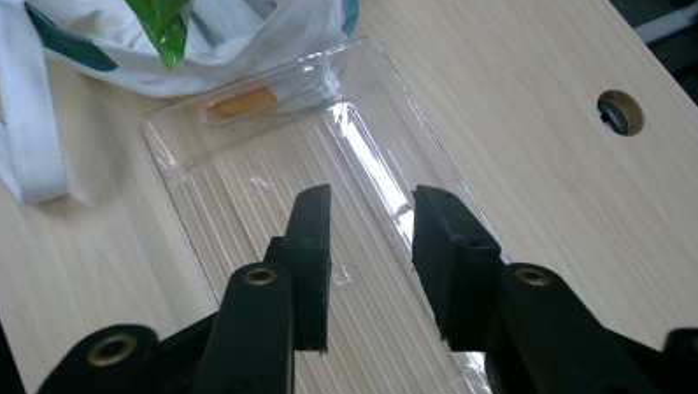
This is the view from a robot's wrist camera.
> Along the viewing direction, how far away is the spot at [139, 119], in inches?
Maybe 11.2 in.
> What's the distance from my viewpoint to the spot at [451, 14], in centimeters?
36.2 cm.
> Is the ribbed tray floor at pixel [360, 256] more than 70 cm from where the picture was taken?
no
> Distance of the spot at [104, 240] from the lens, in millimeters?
Roughly 257 mm.
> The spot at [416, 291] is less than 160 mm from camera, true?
no
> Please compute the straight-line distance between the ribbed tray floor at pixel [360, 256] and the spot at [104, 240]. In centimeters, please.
Estimated: 18.0 cm.
